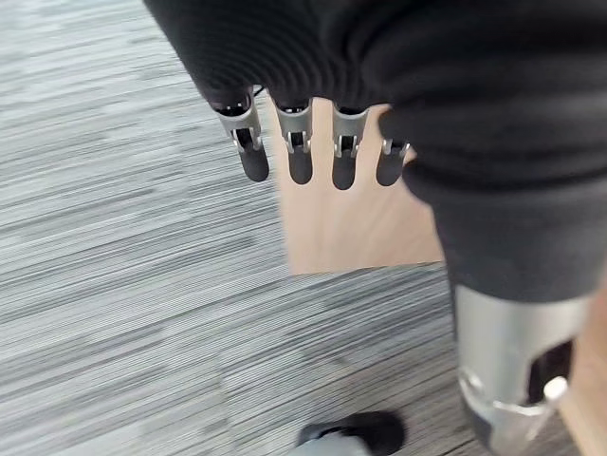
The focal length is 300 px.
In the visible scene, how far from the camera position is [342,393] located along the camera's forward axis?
519 mm

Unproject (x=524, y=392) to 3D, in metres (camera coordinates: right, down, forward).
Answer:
(0.051, 0.035, 0.071)

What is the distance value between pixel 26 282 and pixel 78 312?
0.439 feet

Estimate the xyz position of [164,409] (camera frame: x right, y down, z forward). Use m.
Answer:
(-0.243, 0.275, 0.498)

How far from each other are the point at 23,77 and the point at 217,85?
44.88 inches

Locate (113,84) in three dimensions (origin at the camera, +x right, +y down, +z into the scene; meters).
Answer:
(-0.528, -0.432, 0.800)

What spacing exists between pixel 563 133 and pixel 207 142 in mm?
772

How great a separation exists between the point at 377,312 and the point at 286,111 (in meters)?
0.51

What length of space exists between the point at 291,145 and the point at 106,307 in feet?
1.86

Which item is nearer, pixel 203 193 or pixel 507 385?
pixel 507 385

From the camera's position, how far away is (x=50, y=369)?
519 mm

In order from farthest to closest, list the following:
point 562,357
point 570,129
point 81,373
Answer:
point 81,373, point 562,357, point 570,129

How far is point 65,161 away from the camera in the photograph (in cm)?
69.8

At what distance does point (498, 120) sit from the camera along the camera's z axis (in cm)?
4.8

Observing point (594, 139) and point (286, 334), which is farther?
point (286, 334)

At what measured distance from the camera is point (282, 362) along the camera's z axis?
537 millimetres

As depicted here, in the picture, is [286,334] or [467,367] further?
[286,334]

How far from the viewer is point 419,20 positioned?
48mm

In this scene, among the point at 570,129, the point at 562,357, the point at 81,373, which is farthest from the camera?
the point at 81,373

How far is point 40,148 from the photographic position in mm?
713

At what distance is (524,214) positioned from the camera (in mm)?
52

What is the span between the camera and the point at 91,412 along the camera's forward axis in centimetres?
49.5

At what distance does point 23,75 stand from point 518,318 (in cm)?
123.8
